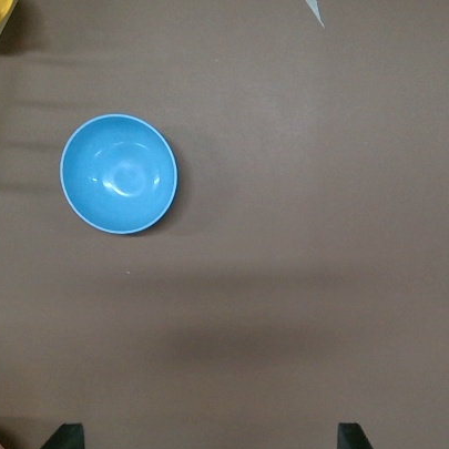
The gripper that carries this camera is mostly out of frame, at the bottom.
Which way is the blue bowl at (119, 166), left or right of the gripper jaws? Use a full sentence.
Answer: The blue bowl at (119, 166) is positioned to the gripper's left.
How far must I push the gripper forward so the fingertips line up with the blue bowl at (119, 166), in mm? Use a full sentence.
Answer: Counting only the direction the gripper points, the blue bowl at (119, 166) is ahead of the jaw tips by 379 mm.
